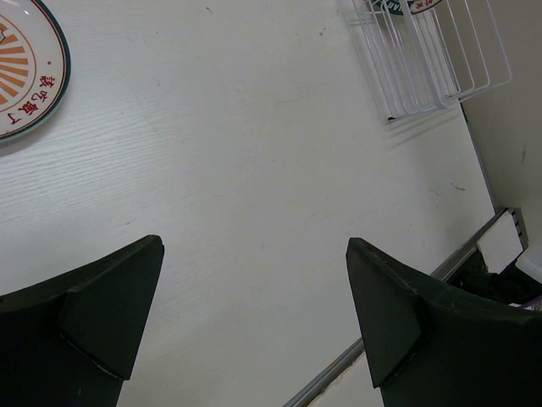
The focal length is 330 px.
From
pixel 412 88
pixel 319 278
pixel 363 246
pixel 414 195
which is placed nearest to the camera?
pixel 363 246

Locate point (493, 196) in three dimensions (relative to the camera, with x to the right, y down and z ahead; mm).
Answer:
(588, -27, 847)

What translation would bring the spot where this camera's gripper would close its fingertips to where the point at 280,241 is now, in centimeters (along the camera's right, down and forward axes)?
(2.8, 3.1, 31.3)

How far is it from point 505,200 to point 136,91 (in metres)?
0.93

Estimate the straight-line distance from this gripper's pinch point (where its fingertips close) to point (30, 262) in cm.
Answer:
27.1

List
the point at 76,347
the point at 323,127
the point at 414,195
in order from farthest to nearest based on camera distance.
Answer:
1. the point at 414,195
2. the point at 323,127
3. the point at 76,347

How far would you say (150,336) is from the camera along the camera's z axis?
0.36 m

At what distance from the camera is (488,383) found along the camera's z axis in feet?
0.19

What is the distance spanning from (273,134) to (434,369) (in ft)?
1.42

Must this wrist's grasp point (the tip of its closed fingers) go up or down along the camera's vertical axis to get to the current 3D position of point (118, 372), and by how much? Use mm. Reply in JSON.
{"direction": "down", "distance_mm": 38}

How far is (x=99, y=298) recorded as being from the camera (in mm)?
96

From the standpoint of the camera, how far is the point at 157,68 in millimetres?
401

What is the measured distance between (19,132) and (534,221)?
1.08 meters

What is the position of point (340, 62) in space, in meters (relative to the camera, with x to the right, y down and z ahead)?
(0.131, -0.251, 0.576)

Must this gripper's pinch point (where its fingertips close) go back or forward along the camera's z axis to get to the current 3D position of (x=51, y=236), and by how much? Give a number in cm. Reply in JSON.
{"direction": "forward", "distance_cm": 17.2}

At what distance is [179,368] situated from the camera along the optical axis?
14.56 inches

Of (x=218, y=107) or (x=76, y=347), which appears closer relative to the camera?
(x=76, y=347)

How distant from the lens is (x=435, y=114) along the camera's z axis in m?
0.72

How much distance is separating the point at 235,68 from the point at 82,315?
1.420ft

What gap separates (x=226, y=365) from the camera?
399 millimetres

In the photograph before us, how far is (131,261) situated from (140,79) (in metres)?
0.33

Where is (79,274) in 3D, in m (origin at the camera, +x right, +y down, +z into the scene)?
(-0.055, 0.020, 0.098)

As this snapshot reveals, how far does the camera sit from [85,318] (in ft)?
0.29

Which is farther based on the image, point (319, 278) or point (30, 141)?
point (319, 278)

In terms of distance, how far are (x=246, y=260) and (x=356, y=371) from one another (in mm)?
252

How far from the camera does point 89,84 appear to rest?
1.172 feet

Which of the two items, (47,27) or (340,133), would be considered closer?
(47,27)
